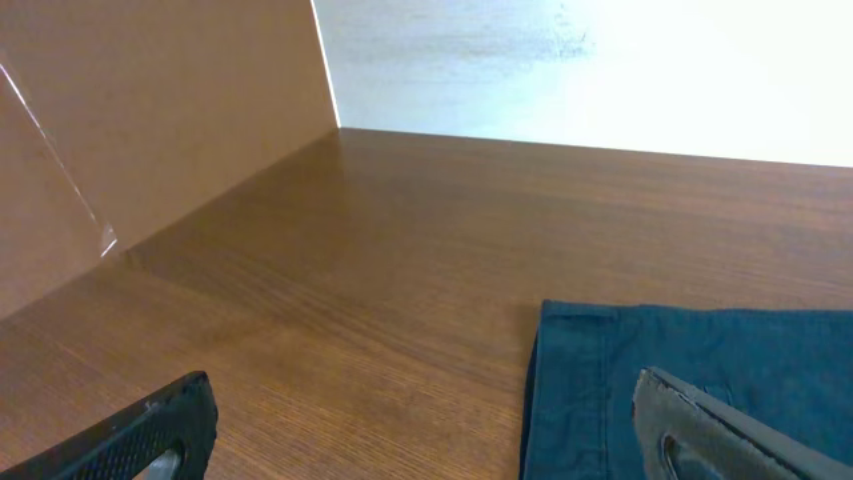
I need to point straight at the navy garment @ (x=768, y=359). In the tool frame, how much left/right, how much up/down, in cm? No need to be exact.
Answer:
right: 22 cm, down: 12 cm
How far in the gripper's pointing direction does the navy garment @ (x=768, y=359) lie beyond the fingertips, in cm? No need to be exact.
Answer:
14 cm
